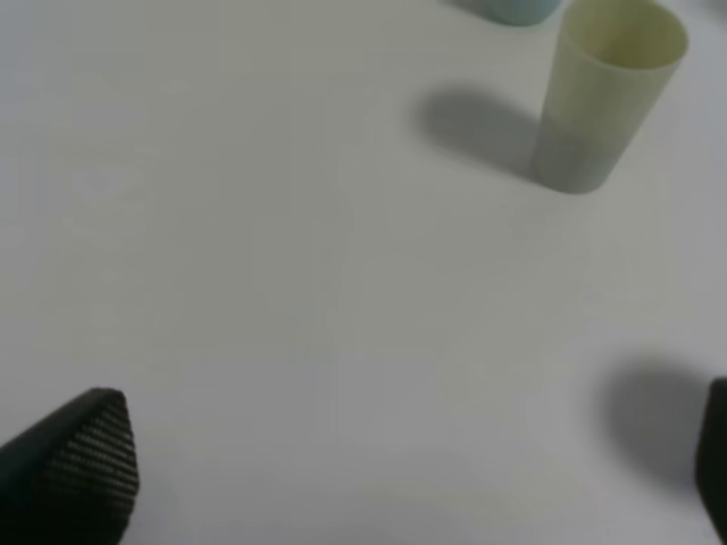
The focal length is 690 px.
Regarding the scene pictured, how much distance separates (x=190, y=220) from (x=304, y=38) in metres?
0.19

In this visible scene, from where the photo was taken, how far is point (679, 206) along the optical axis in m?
0.40

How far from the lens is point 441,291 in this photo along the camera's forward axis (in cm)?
35.3

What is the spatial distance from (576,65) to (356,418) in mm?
195

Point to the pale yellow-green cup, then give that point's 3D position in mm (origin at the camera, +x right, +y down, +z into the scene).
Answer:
(603, 97), at (116, -83, 335)

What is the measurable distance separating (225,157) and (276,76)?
0.09m

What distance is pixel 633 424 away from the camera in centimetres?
30.9

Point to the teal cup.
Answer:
[517,10]

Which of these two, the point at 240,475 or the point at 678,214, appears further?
the point at 678,214

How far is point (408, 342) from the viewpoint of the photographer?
0.33m

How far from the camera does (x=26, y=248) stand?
1.189 feet

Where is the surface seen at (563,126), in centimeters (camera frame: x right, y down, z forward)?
(10.6, -7.5, 36.7)

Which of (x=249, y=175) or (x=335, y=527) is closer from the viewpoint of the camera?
(x=335, y=527)

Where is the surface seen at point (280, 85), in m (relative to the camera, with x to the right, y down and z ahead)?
(-0.055, -0.121, 0.460)

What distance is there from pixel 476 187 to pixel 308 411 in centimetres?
17.2

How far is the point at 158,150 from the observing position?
16.34 inches

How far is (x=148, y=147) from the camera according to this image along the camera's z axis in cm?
41.6

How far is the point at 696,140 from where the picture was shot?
0.44 metres

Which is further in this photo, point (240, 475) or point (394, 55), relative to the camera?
point (394, 55)
